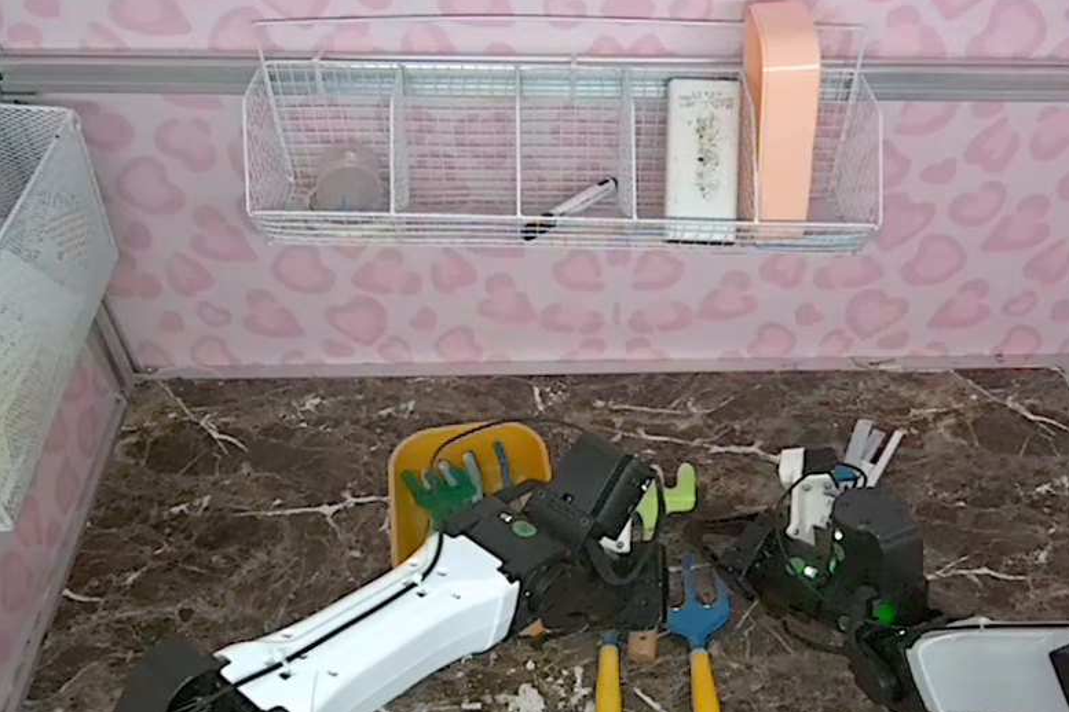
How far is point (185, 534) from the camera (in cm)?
109.0
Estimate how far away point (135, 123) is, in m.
1.033
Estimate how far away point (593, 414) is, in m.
1.191
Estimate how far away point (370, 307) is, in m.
1.208
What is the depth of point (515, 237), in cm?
92.7
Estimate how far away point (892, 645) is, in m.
0.739
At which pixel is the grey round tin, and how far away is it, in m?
(344, 186), 0.987 m
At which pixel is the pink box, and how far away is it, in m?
(780, 37), 0.838 m
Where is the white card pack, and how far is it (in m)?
(700, 117), 0.938 m
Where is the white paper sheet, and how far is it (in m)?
(14, 320), 0.886 m
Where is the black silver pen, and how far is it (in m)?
(534, 228), 0.923 m
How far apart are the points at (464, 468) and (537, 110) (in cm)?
37.4
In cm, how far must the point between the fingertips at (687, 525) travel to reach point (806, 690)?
19.8
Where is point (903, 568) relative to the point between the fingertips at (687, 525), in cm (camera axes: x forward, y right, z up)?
-18.5, 13.6, -1.8
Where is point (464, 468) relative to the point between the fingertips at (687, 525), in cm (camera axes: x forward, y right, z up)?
16.9, -22.0, 5.0
